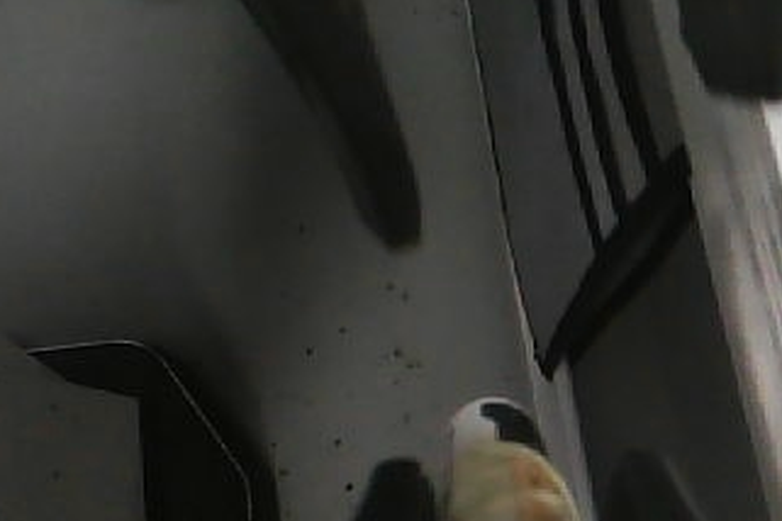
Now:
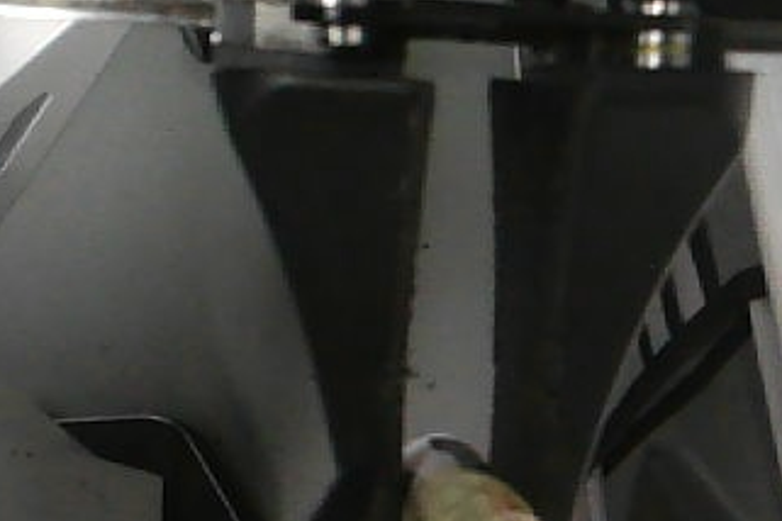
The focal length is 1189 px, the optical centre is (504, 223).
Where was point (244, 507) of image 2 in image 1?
[228, 423]
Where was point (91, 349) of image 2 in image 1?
[61, 278]
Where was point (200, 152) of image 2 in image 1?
[156, 72]
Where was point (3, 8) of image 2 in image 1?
moved
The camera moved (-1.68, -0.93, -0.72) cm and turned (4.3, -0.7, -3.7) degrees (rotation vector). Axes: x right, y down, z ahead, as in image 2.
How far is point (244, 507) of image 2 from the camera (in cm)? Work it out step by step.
Same point in image 1: (228, 423)
Lens distortion: small
With the camera's turn undone = (228, 423) rotated by (-4.3, 0.7, 3.7) degrees = (224, 497)
Shift in x = 224 - 244 = -20 px
Pixels from centre = 224 - 504 = -280 px
Depth = (focal length * move right - pixels from centre * move ahead) / shift = (1189 * (-1.68) - (-280) * (-0.72)) / (-20) = (-1997.52 - 201.6) / (-20) = -2199.12 / (-20) = 110.0 cm
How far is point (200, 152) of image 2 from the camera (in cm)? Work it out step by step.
Same point in image 1: (156, 72)
Lens distortion: small
With the camera's turn undone = (156, 72) rotated by (-4.3, 0.7, 3.7) degrees = (182, 141)
Shift in x = 182 - 200 = -18 px
Pixels from centre = 182 - 504 = -322 px
Depth = (focal length * move right - pixels from centre * move ahead) / shift = (1189 * (-1.68) - (-322) * (-0.72)) / (-18) = (-1997.52 - 231.84) / (-18) = -2229.36 / (-18) = 123.9 cm
